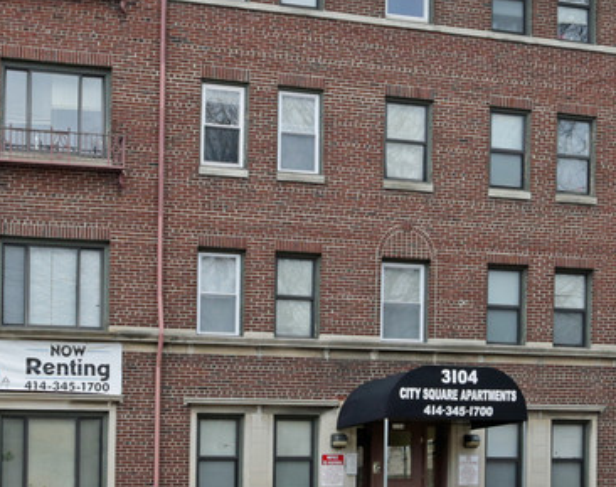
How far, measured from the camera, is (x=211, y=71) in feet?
103

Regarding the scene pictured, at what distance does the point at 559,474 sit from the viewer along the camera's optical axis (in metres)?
34.0

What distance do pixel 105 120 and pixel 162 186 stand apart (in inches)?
62.4

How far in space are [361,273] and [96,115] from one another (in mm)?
5878

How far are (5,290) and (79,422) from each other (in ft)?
8.88

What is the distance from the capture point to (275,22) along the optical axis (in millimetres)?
32020

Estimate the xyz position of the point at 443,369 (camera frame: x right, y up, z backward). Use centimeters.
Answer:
(241, -224, -3030)

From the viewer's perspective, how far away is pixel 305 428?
32125mm

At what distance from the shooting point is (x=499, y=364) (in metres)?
33.3

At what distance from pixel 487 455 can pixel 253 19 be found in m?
9.63

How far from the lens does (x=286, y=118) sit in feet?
106

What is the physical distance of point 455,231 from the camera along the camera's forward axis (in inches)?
1308

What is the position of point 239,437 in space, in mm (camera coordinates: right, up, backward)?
(-1263, -3578, -31628)

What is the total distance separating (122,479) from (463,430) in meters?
6.86

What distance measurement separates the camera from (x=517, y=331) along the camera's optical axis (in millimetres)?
33780

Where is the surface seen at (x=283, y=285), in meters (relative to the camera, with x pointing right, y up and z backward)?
(-0.46, -0.79, -32.15)

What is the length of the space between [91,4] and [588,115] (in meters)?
10.5

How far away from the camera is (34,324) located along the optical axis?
3026cm
